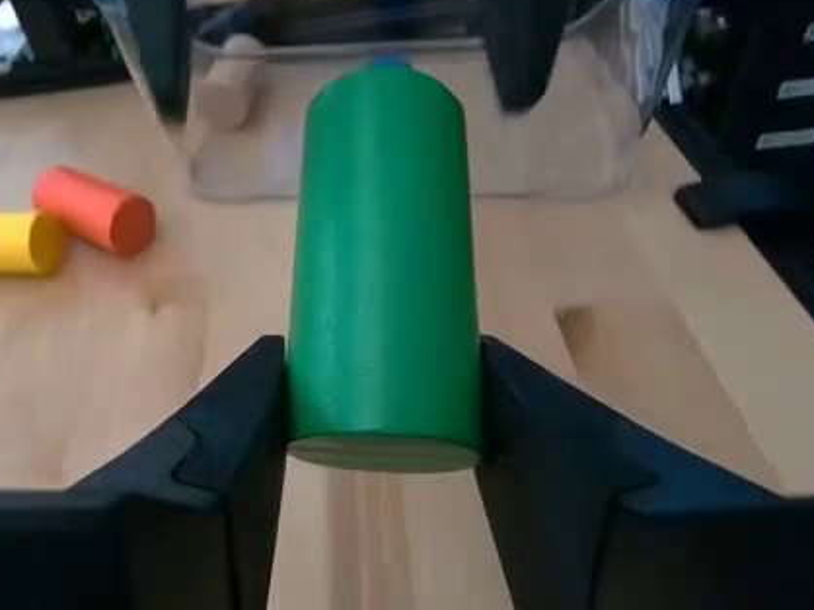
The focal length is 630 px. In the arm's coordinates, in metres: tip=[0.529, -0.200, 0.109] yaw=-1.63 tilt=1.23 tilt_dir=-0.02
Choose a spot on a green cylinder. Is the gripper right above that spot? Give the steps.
Green cylinder: pixel (382, 314)
Going straight down, the gripper lands at: (375, 375)
Gap right in the picture ≈ 0.002 m
Gap up in the picture ≈ -0.009 m, ignoring height (the point only appears above the landing spot because of the viewpoint)
Picture right, in the arm's axes = (cos(yaw), sin(yaw)) = (cos(-1.63), sin(-1.63)) = (-0.059, -0.998)
Picture up, in the arm's axes = (-sin(yaw), cos(yaw)) = (0.998, -0.059)
Move = gap right × picture right + gap up × picture up = 0.002 × (-0.059, -0.998) + (-0.009) × (0.998, -0.059) = (-0.009, -0.001) m
Goal = tip + move = (0.529, -0.200) + (-0.009, -0.001) = (0.520, -0.201) m
Length of the move = √((-0.009)² + (-0.001)²) = 0.009 m
Lined up (within 0.02 m)? 0.009 < 0.02, so yes
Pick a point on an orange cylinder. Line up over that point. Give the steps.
Orange cylinder: pixel (102, 211)
Going straight down, the gripper lands at: (375, 375)
Gap right in the picture ≈ -0.119 m
Gap up in the picture ≈ 0.171 m
Picture right, in the arm's axes = (cos(yaw), sin(yaw)) = (cos(-1.63), sin(-1.63)) = (-0.059, -0.998)
Picture up, in the arm's axes = (-sin(yaw), cos(yaw)) = (0.998, -0.059)
Move = gap right × picture right + gap up × picture up = -0.119 × (-0.059, -0.998) + 0.171 × (0.998, -0.059) = (0.178, 0.109) m
Goal = tip + move = (0.529, -0.200) + (0.178, 0.109) = (0.707, -0.091) m
Length of the move = √(0.178² + 0.109²) = 0.209 m
Lined up before moving (within 0.02 m)? 0.209 ≥ 0.02, so no
